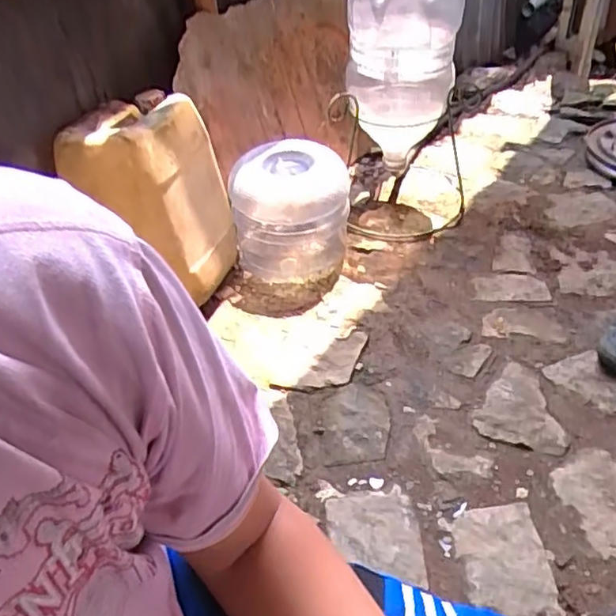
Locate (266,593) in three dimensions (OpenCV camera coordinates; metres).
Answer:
(-0.030, 0.208, 0.452)

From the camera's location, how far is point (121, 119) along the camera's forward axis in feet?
3.762

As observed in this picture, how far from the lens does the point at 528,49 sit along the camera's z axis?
2369 millimetres

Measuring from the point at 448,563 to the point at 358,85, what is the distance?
0.968m

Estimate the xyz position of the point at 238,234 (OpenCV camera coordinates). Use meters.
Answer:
(-0.157, -0.166, 1.405)

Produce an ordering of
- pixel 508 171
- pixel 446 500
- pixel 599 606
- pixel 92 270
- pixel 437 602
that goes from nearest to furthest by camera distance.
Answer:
1. pixel 92 270
2. pixel 437 602
3. pixel 599 606
4. pixel 446 500
5. pixel 508 171

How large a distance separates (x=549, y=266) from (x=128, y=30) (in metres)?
1.035

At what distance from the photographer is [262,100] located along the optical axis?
4.960ft

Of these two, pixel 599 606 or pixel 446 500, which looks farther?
pixel 446 500

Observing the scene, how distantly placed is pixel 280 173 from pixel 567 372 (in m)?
0.696

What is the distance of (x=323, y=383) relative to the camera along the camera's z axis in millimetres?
1180

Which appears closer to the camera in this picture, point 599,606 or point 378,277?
point 599,606

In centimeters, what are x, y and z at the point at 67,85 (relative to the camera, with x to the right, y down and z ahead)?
(-44.7, -41.5, 115.8)

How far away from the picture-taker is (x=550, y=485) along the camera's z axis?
3.367ft

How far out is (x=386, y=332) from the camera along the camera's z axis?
1.297 m

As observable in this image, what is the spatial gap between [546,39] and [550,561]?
6.495ft

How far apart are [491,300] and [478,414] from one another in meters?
0.332

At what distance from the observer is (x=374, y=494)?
3.349ft

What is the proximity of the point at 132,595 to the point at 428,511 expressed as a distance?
0.764 meters

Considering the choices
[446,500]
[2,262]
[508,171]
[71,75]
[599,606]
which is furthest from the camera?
[508,171]

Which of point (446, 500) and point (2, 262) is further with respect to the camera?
point (446, 500)

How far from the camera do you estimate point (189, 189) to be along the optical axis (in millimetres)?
1213

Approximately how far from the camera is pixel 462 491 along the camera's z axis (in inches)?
40.65
